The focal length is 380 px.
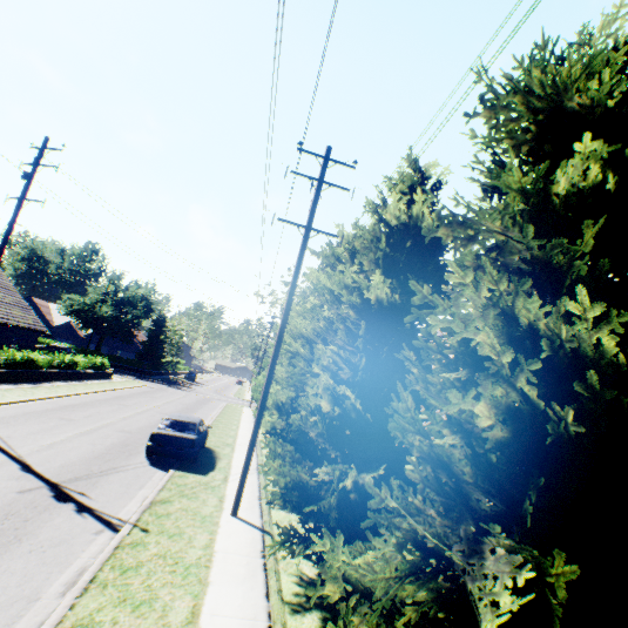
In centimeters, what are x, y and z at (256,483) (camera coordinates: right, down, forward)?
(-219, 651, 1434)

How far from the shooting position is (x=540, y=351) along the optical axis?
3223mm

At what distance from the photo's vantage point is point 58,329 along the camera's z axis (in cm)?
6305

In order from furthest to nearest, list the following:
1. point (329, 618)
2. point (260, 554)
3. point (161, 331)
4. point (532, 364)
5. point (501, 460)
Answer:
point (161, 331), point (260, 554), point (329, 618), point (501, 460), point (532, 364)

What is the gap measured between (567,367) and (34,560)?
352 inches

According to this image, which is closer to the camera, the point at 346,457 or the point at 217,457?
the point at 346,457

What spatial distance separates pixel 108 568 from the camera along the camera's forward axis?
6817mm

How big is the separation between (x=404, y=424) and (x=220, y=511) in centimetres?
902

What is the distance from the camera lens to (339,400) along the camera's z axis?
26.8 feet

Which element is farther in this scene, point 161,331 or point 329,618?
point 161,331

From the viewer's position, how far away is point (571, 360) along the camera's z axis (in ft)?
9.73

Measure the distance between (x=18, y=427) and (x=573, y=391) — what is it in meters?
18.2

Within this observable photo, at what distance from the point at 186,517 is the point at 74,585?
11.8 ft

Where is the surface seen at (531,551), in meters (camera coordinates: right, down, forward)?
(1.58, 1.72, 2.66)

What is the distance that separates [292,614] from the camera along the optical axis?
6861 mm

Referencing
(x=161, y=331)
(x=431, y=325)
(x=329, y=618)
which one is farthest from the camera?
(x=161, y=331)

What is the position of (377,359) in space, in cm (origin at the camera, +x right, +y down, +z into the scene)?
(153, 110, 893)

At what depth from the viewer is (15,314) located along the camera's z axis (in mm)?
28417

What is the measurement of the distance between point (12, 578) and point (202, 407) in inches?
1135

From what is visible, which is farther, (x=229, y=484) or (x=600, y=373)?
(x=229, y=484)

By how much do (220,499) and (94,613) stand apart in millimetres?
6169

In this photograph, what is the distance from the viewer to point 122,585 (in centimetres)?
644

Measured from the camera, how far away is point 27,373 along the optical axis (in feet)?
82.7
